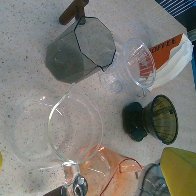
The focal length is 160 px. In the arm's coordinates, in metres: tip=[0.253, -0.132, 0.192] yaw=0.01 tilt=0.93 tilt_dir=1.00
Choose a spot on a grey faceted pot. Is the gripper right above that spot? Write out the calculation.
Grey faceted pot: pixel (80, 50)
Spot straight below the gripper: (7, 145)
Error right in the picture ~ 0.062 m
Error up in the picture ~ 0.130 m
Picture right, in the arm's axes = (cos(yaw), sin(yaw)) = (cos(0.01), sin(0.01)) = (1.000, 0.010)
Picture up, in the arm's axes = (-sin(yaw), cos(yaw)) = (-0.010, 1.000)
Move = error right * picture right + error up * picture up = 0.062 * (1.000, 0.010) + 0.130 * (-0.010, 1.000) = (0.061, 0.131) m
New position = tip + move = (0.253, -0.132) + (0.061, 0.131) = (0.314, -0.001) m
Length of the move = sqrt(0.061**2 + 0.131**2) = 0.145 m
Lined up (within 0.02 m)? 0.145 >= 0.02, so no
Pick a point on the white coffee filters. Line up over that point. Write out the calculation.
White coffee filters: pixel (177, 65)
Spot straight below the gripper: (7, 145)
Error right in the picture ~ 0.373 m
Error up in the picture ~ 0.196 m
Picture right, in the arm's axes = (cos(yaw), sin(yaw)) = (cos(0.01), sin(0.01)) = (1.000, 0.010)
Picture up, in the arm's axes = (-sin(yaw), cos(yaw)) = (-0.010, 1.000)
Move = error right * picture right + error up * picture up = 0.373 * (1.000, 0.010) + 0.196 * (-0.010, 1.000) = (0.371, 0.200) m
New position = tip + move = (0.253, -0.132) + (0.371, 0.200) = (0.624, 0.068) m
Length of the move = sqrt(0.371**2 + 0.200**2) = 0.421 m
Already lined up (within 0.02 m)? 0.421 >= 0.02, so no
